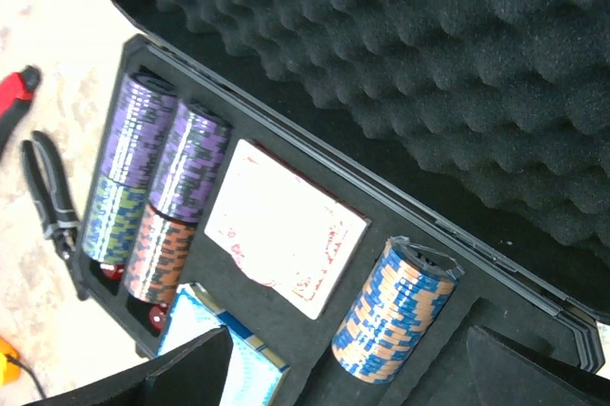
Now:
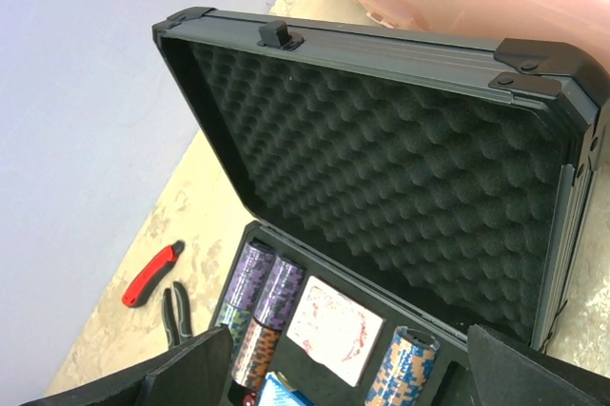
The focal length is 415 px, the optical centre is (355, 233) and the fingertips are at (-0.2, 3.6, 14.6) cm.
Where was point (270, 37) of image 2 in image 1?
out of view
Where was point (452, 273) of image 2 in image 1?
[515, 157]
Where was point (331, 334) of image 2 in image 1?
[278, 237]
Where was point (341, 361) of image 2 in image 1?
[294, 281]
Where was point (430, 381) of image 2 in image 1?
[440, 323]
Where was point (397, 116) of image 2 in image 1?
out of view
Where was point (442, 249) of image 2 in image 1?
[513, 110]
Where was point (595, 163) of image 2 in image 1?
out of view
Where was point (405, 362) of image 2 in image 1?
[406, 300]
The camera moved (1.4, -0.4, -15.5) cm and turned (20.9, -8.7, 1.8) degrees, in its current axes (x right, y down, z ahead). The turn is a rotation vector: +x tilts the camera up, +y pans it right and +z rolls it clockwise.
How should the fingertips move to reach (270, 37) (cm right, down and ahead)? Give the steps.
In image 1: out of view, so can't triangulate
Depth by eye: about 22.5 cm
Right of the camera: about -4.7 cm
Down from the camera: about -10.8 cm
Offset = (right, down, depth) - fingertips = (-4.7, -10.8, 22.5) - (-0.2, 3.6, 14.6) = (-4.5, -14.4, 7.9) cm
If I closed now, would that point be between the fingertips? no
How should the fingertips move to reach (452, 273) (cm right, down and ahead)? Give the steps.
In image 1: (515, 157)
Lens distortion: small
With the camera's turn undone = (515, 157) rotated by (-20.9, 8.7, -1.8) degrees = (592, 304)
Disparity in x = 592 - 452 = 140 px
Pixels from centre = 592 - 355 = 237 px
Depth = (focal length * move right - pixels from centre * move ahead) / disparity = (415 * 1.4 - 237 * (-15.5)) / 140 = (581 - (-3673.5)) / 140 = 4254.5 / 140 = 30.4 cm
Right of the camera = (x - centre x) * depth / focal length = (452 - 355) * 30.4 / 415 = 7.1 cm
Down from the camera = (y - centre y) * depth / focal length = (273 - 233) * 30.4 / 415 = 2.9 cm
Offset = (right, down, depth) - fingertips = (7.1, 2.9, 30.4) - (-0.2, 3.6, 14.6) = (7.3, -0.7, 15.8) cm
If I closed now, would that point be between the fingertips? no
